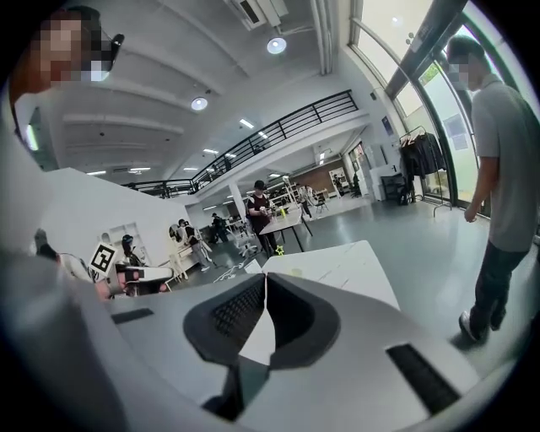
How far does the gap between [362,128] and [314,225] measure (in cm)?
361.5

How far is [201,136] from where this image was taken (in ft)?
17.89

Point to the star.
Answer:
(279, 251)

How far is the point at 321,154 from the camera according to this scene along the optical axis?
16.162ft

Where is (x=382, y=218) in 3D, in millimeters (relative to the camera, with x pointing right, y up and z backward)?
(2467, -110, -2235)

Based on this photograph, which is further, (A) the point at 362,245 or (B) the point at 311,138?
(B) the point at 311,138

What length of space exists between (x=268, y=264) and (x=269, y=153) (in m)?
3.85

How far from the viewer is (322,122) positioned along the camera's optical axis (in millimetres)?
3103

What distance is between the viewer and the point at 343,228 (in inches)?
106.58

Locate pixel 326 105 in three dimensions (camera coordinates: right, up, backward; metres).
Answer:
(1.819, 3.376, -3.108)

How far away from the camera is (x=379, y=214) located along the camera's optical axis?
8.098ft

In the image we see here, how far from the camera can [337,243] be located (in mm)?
2190

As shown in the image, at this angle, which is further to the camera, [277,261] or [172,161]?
[172,161]

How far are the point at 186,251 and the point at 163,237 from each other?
794mm

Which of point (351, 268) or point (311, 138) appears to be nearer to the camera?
point (351, 268)

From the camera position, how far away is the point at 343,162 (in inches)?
213.39

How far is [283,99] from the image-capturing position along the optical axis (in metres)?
3.60

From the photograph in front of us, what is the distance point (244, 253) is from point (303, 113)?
15.291ft
